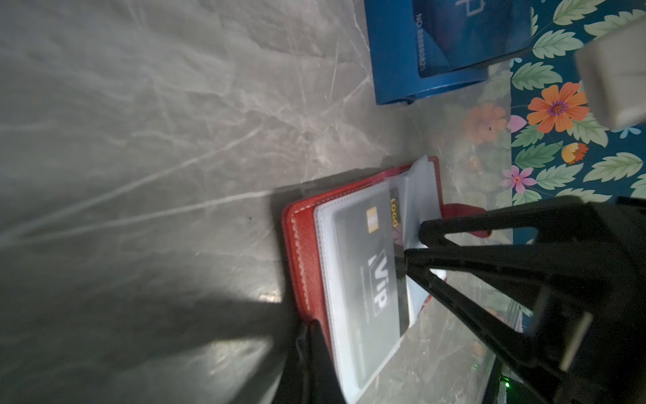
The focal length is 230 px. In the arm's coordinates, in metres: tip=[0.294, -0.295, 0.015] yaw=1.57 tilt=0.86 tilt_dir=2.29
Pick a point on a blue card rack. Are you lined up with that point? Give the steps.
Blue card rack: at (419, 83)
Spot straight below the gripper: (306, 325)
Gap right in the picture ≈ 0.058 m
Gap up in the picture ≈ 0.112 m
Picture right, in the arm's axes = (cos(yaw), sin(yaw)) = (cos(1.57), sin(1.57)) = (0.001, 1.000)
Picture up, in the arm's axes = (-sin(yaw), cos(yaw)) = (-1.000, 0.001)
Move = gap right * picture right + gap up * picture up = 0.058 * (0.001, 1.000) + 0.112 * (-1.000, 0.001) = (-0.112, 0.058) m
Goal = tip + move = (0.294, -0.295) + (-0.112, 0.058) = (0.182, -0.237) m
Distance to move = sqrt((-0.112)^2 + 0.058^2) = 0.126 m
Lined up (within 0.02 m)? 0.126 >= 0.02, so no
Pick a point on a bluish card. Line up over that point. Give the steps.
Bluish card: at (454, 34)
Spot straight below the gripper: (306, 325)
Gap right in the picture ≈ 0.066 m
Gap up in the picture ≈ 0.133 m
Picture right, in the arm's axes = (cos(yaw), sin(yaw)) = (cos(1.57), sin(1.57)) = (0.001, 1.000)
Picture up, in the arm's axes = (-sin(yaw), cos(yaw)) = (-1.000, 0.001)
Move = gap right * picture right + gap up * picture up = 0.066 * (0.001, 1.000) + 0.133 * (-1.000, 0.001) = (-0.133, 0.066) m
Goal = tip + move = (0.294, -0.295) + (-0.133, 0.066) = (0.161, -0.229) m
Distance to move = sqrt((-0.133)^2 + 0.066^2) = 0.148 m
Already lined up (within 0.02 m)? 0.148 >= 0.02, so no
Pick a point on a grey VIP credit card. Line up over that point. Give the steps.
Grey VIP credit card: at (370, 266)
Spot straight below the gripper: (306, 325)
Gap right in the picture ≈ 0.035 m
Gap up in the picture ≈ 0.020 m
Picture right, in the arm's axes = (cos(yaw), sin(yaw)) = (cos(1.57), sin(1.57)) = (0.001, 1.000)
Picture up, in the arm's axes = (-sin(yaw), cos(yaw)) = (-1.000, 0.001)
Move = gap right * picture right + gap up * picture up = 0.035 * (0.001, 1.000) + 0.020 * (-1.000, 0.001) = (-0.020, 0.035) m
Goal = tip + move = (0.294, -0.295) + (-0.020, 0.035) = (0.274, -0.260) m
Distance to move = sqrt((-0.020)^2 + 0.035^2) = 0.040 m
Already lined up (within 0.02 m)? 0.040 >= 0.02, so no
